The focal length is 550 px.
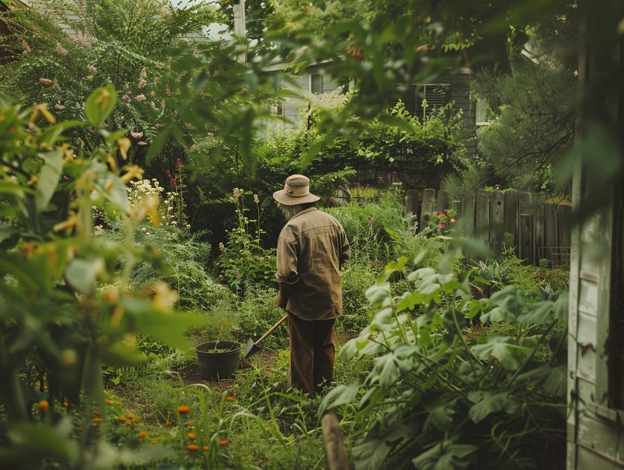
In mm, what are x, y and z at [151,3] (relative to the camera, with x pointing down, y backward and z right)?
(-3660, -8664, -2540)

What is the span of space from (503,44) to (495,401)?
1.44m

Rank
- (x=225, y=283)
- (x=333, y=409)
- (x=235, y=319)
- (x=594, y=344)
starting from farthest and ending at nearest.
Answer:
(x=225, y=283) → (x=235, y=319) → (x=333, y=409) → (x=594, y=344)

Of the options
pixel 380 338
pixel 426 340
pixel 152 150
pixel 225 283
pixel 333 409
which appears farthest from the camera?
pixel 225 283

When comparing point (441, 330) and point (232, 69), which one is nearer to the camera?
point (232, 69)

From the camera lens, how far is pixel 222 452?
2.61m

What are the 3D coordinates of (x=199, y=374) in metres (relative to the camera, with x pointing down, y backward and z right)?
(1.28, -5.03, -1.03)

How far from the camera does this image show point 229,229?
8023 millimetres

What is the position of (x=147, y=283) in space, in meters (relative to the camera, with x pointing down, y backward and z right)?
(0.52, -5.90, -1.77)

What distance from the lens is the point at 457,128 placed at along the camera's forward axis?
1159 cm

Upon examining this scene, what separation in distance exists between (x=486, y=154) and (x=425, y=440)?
336 cm

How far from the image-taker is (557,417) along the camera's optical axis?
2.38 m

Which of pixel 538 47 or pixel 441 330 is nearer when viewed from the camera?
pixel 441 330

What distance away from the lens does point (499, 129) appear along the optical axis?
5156 mm

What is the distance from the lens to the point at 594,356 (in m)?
2.11

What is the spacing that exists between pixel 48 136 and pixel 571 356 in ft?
6.71

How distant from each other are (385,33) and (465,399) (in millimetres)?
1807

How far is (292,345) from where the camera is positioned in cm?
457

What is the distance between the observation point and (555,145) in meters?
3.68

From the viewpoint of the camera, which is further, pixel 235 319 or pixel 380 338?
pixel 235 319

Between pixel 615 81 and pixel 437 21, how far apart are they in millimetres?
881

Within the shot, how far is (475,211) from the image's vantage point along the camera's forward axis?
798 centimetres

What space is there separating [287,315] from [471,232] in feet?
11.7
